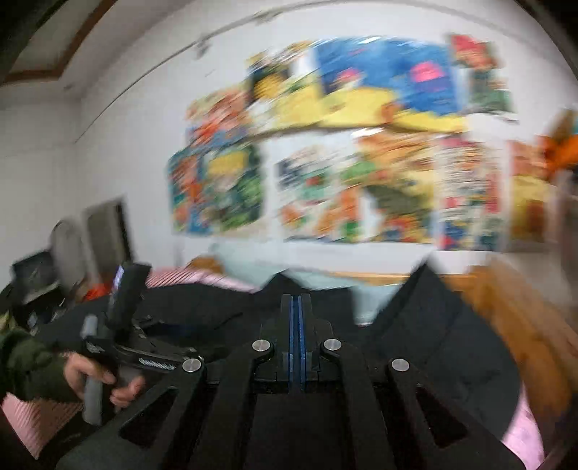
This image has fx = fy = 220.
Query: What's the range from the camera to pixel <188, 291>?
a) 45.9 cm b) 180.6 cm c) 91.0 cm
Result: a) 45.9 cm
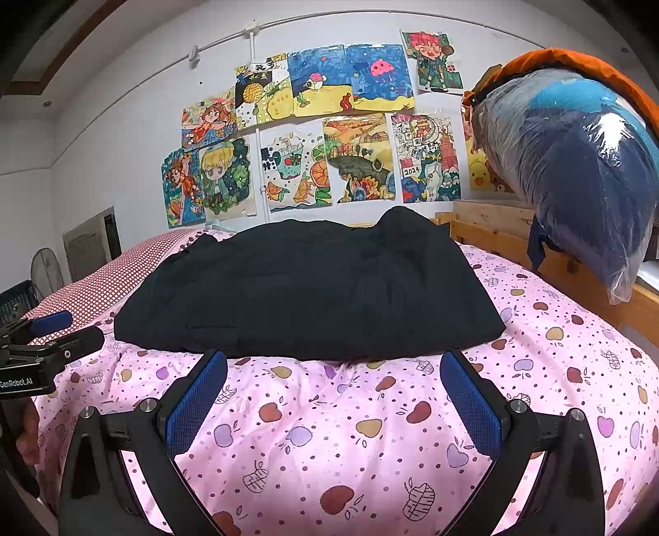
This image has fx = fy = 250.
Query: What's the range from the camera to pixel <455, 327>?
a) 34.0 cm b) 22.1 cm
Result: b) 22.1 cm
